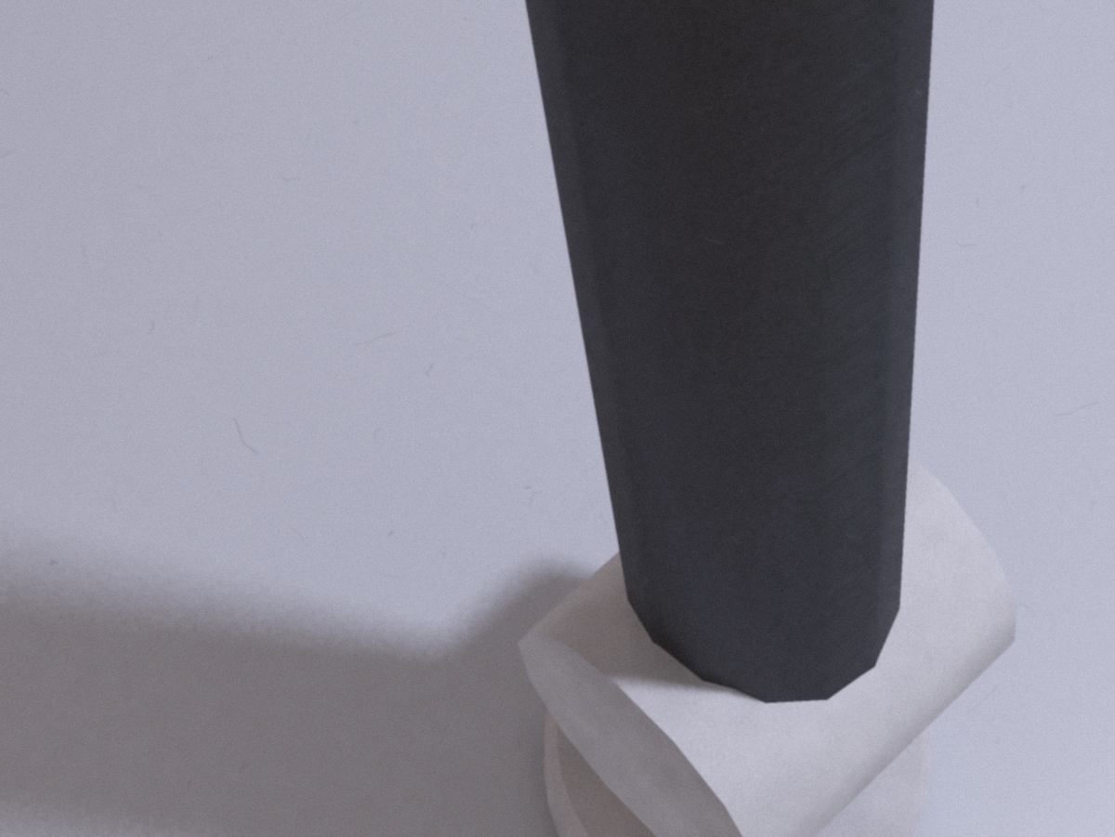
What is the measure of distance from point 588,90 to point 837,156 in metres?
0.045

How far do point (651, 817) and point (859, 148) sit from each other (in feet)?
0.943

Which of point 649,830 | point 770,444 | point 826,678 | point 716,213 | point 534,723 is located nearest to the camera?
point 716,213

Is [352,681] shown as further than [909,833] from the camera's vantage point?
Yes

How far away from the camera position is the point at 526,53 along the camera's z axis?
0.836 metres

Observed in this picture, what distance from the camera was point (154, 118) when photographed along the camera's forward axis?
2.697 ft

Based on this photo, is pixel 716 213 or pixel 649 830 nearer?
pixel 716 213

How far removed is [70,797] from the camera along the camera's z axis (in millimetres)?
709

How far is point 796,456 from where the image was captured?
454mm

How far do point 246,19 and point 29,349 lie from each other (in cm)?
16.0

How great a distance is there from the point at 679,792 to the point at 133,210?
1.140ft

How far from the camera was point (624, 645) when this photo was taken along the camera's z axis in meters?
0.558

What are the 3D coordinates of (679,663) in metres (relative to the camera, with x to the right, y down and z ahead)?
(0.031, 0.063, 0.553)

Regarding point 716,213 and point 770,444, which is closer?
point 716,213

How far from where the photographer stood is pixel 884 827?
0.672m

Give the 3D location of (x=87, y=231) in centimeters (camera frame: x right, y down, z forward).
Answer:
(-17.4, -6.9, 80.1)

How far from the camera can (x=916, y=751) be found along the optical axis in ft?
2.238

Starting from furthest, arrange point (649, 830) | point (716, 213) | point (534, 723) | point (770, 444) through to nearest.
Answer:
point (534, 723) > point (649, 830) > point (770, 444) > point (716, 213)

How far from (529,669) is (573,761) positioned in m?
0.077

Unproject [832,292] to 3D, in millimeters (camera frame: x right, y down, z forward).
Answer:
(52, -24, 409)

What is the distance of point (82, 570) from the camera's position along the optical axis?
743 millimetres

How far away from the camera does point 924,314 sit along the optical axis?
2.588ft

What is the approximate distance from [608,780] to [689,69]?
320 mm
